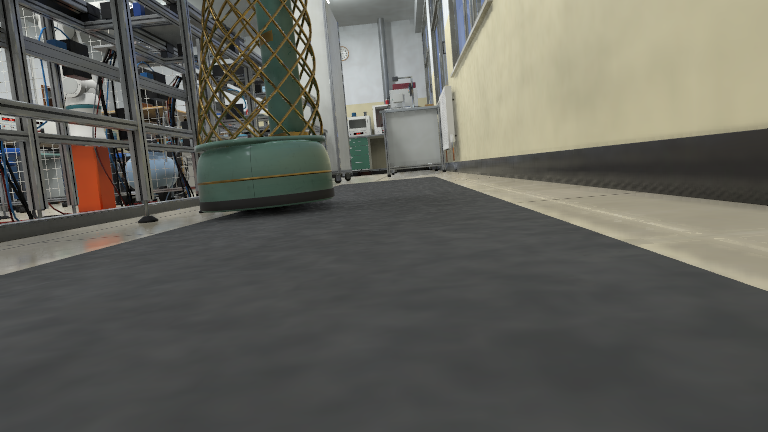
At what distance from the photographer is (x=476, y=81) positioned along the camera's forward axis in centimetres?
349.9

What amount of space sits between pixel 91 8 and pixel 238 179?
117.5 cm

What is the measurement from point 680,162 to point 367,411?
95.4 centimetres

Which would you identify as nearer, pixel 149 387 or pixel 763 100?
pixel 149 387

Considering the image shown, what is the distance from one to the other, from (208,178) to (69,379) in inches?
47.07

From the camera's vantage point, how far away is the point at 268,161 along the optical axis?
4.508 feet

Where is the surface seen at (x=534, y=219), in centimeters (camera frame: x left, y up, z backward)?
(-23.0, -0.5, -78.2)

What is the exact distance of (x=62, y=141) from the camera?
1.746 meters

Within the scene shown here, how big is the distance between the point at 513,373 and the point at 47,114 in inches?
51.16

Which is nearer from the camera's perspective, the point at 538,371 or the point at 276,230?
the point at 538,371

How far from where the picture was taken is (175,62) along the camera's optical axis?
8.390 feet

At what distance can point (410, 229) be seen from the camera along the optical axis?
31.30 inches

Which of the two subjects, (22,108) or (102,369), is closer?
(102,369)

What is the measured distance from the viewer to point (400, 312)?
0.344 metres

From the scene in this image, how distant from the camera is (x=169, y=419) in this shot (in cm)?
21.6

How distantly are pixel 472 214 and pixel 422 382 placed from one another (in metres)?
0.725

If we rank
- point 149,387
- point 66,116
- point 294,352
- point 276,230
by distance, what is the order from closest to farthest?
point 149,387
point 294,352
point 276,230
point 66,116

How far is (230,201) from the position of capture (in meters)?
1.381

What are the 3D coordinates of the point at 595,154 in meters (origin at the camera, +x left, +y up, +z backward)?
(-0.573, 0.167, -1.384)

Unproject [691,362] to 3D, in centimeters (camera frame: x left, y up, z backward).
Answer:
(-13.6, -6.5, -22.6)

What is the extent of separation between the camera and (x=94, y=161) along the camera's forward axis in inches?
104.85

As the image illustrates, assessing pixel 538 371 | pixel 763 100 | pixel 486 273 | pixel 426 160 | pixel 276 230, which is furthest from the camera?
pixel 426 160

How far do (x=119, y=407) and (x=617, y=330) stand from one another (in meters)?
0.250
